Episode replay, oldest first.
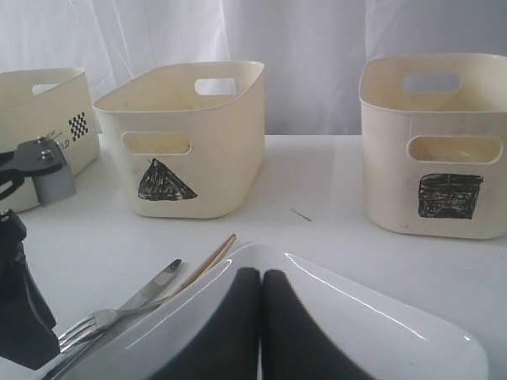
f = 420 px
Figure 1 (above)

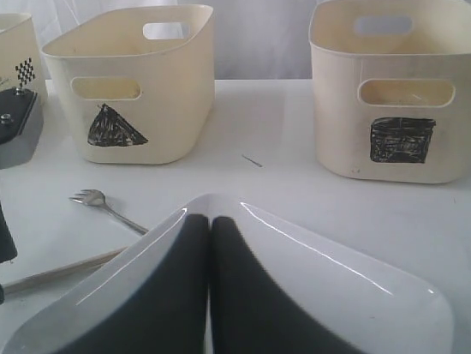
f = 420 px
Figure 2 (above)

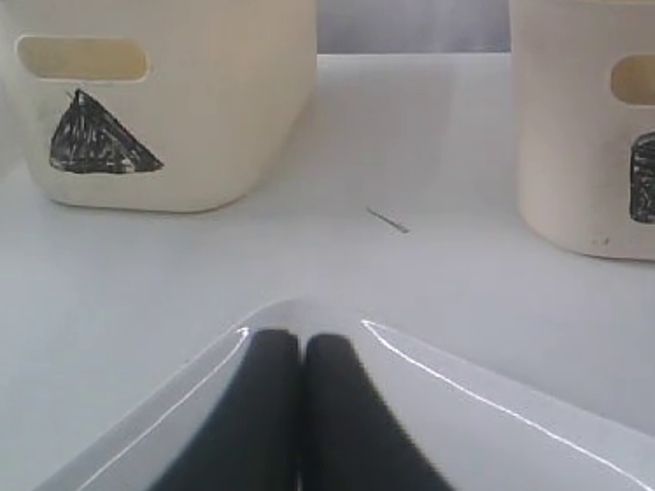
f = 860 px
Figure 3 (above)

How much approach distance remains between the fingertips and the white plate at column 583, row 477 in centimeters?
Close to 17.5 cm.
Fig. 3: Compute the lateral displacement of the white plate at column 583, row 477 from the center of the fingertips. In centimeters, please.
Roughly 11.4 cm to the right for the white plate at column 583, row 477.
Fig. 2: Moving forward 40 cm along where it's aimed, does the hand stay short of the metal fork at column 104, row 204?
no
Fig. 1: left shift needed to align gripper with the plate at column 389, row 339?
no
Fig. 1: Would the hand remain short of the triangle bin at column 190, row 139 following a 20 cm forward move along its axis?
yes
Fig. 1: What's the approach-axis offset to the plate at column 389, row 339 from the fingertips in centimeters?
Around 16.8 cm to go.
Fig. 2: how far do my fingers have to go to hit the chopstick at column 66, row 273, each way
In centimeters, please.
It's 12.9 cm to the left, 18.7 cm down and 22.1 cm forward.
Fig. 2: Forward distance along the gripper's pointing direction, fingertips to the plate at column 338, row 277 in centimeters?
17.7 cm forward.
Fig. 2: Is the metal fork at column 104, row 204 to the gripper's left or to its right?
From what I can see, left.
